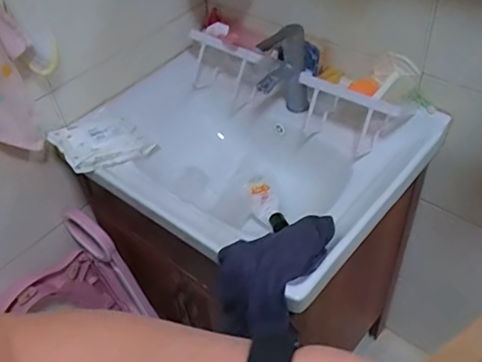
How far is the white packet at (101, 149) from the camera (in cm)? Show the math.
Endpoints: (47, 135), (156, 144)
True span ≈ 20.5 cm
Apparent span = √((156 − 47)² + (144 − 135)²) = 109 px
Focal length ≈ 510 px
Distance = focal length × true span / apparent span = 510 × 20.5 / 109 = 95.9 cm
